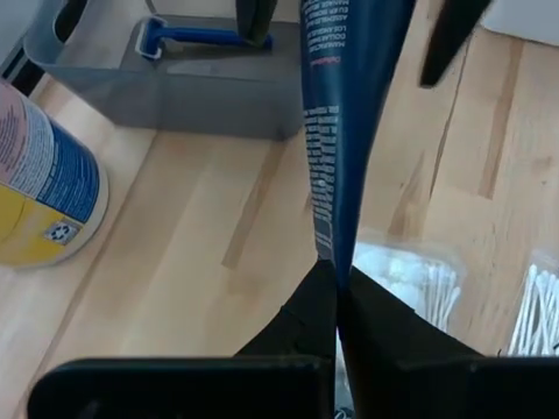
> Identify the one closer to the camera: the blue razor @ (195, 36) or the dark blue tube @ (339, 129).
dark blue tube
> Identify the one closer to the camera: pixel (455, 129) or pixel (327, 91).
pixel (327, 91)
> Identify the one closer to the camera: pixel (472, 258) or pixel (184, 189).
pixel (472, 258)
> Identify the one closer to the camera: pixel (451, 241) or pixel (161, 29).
pixel (451, 241)
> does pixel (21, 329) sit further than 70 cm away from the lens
no
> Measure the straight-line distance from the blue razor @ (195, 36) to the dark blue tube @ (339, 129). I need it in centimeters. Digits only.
29.5
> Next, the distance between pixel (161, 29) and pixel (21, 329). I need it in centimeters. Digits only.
26.7
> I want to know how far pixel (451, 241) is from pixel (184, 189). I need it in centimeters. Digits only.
20.6
